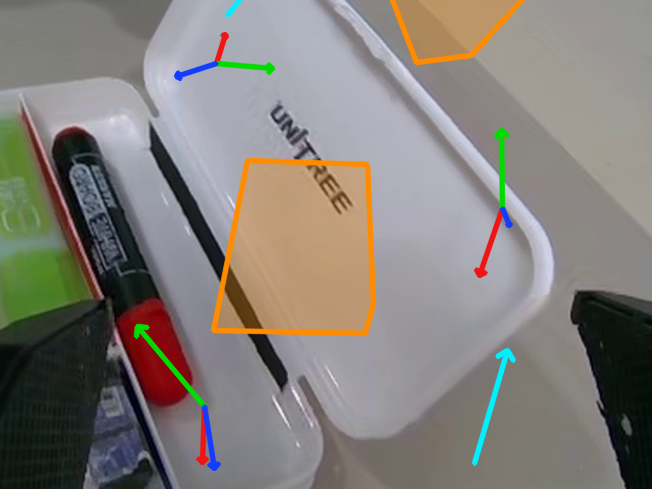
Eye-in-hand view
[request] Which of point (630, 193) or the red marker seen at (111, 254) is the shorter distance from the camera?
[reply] the red marker seen at (111, 254)
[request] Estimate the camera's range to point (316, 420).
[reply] ~23.3cm
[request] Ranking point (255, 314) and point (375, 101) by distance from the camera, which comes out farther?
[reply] point (255, 314)
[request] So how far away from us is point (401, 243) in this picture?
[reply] ~20.6cm
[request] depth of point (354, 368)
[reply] ~21.6cm
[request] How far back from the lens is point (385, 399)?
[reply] ~20.6cm
